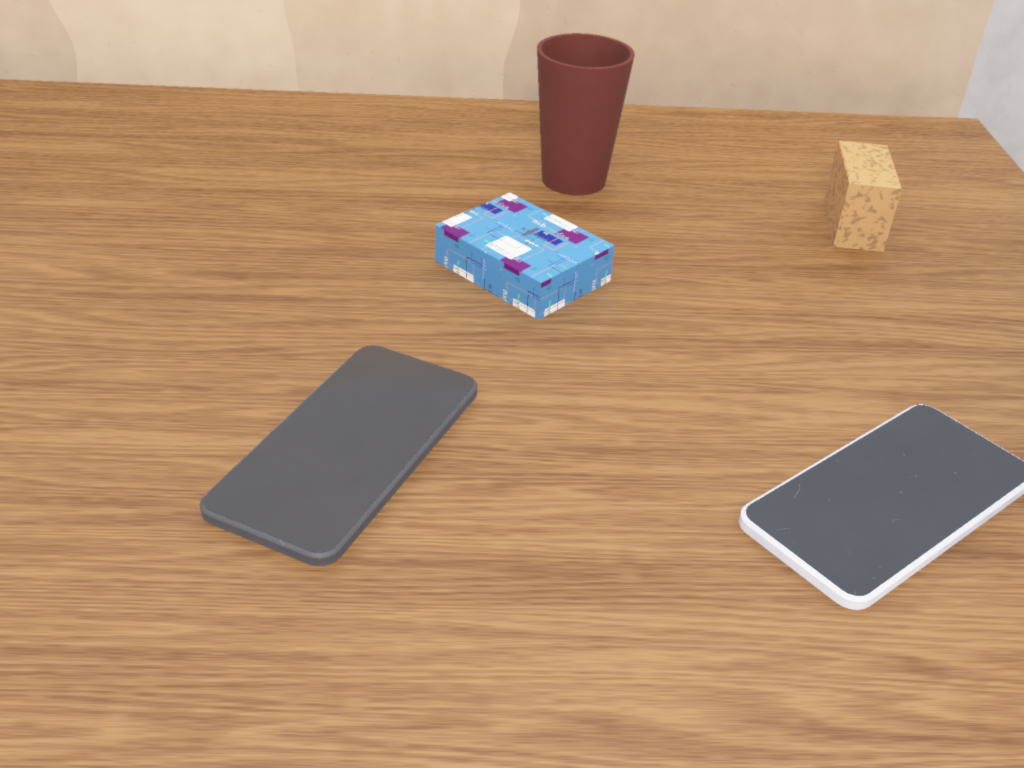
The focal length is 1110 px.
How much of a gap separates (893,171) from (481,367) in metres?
0.325

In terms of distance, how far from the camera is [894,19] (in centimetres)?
95.7

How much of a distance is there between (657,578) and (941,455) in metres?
0.176

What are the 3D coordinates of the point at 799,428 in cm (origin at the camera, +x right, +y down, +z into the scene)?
(15.4, 2.4, 59.4)

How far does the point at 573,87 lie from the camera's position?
29.11 inches

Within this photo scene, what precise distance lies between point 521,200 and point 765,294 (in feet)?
0.553

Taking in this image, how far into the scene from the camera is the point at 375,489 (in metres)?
0.527

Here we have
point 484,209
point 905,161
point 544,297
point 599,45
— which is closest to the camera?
point 544,297

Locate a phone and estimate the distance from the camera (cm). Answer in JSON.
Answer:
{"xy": [884, 504], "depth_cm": 53.7}

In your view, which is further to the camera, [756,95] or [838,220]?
[756,95]

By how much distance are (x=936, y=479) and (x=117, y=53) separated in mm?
764

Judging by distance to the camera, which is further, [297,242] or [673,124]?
[673,124]

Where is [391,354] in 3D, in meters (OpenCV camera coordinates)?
(-0.067, -0.016, 0.615)

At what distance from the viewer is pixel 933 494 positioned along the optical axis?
1.786 feet

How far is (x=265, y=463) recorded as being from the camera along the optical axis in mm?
537

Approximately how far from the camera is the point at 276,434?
0.555 m

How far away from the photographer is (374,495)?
1.717ft

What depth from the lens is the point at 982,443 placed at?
1.897 ft
